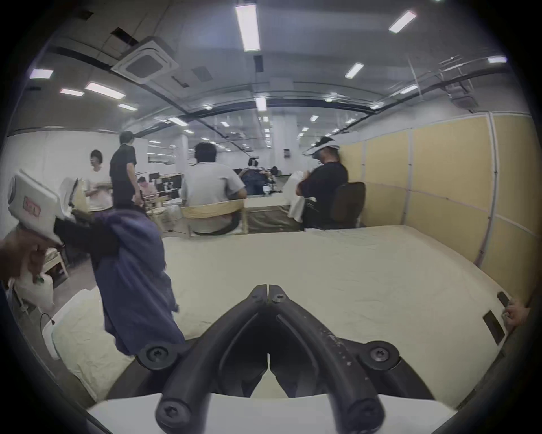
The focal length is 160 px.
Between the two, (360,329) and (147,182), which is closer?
(360,329)

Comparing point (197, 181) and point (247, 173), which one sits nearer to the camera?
point (197, 181)

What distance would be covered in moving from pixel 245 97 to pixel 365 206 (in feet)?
19.777

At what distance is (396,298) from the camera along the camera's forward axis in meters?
0.391

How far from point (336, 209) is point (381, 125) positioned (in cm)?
781.5

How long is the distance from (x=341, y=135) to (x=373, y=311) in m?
3.705

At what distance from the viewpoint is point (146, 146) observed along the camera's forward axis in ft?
16.013

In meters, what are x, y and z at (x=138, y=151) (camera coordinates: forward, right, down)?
(4.433, -5.107, -2.536)

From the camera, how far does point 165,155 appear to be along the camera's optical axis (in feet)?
21.812

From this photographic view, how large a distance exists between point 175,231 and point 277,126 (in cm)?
549.3

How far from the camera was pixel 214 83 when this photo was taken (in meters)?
4.737

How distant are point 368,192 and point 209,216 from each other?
214.6 centimetres

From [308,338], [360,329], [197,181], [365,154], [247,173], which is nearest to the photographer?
[308,338]

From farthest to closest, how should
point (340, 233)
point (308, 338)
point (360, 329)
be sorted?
point (340, 233), point (360, 329), point (308, 338)

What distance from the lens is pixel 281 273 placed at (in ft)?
2.102

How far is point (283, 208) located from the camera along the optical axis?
1977 millimetres

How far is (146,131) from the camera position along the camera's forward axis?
5.191 metres

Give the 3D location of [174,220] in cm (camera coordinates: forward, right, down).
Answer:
(320.8, -220.4, 7.0)

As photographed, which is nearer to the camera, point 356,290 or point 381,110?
point 356,290

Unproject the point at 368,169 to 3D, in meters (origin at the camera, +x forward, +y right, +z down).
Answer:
(2.015, 1.426, -0.702)

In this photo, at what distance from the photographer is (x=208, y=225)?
1141 mm

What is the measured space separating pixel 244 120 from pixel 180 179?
402.3 centimetres

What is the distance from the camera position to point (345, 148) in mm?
2676
